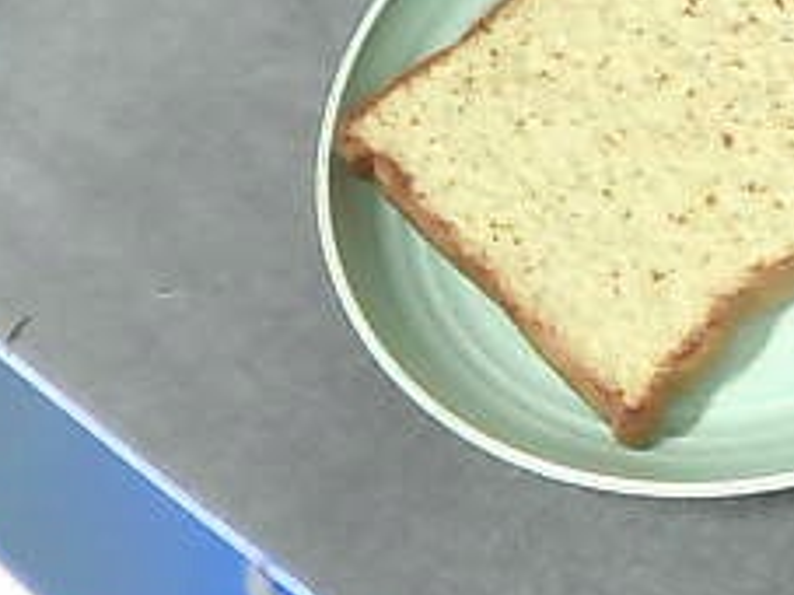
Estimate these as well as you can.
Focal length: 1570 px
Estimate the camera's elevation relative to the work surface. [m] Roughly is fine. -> 0.37
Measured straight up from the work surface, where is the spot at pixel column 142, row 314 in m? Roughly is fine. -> 0.00
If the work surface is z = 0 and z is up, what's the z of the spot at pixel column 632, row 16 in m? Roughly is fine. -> 0.02
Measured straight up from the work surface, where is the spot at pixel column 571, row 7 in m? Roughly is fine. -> 0.02
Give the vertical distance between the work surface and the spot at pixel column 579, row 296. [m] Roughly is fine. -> 0.02
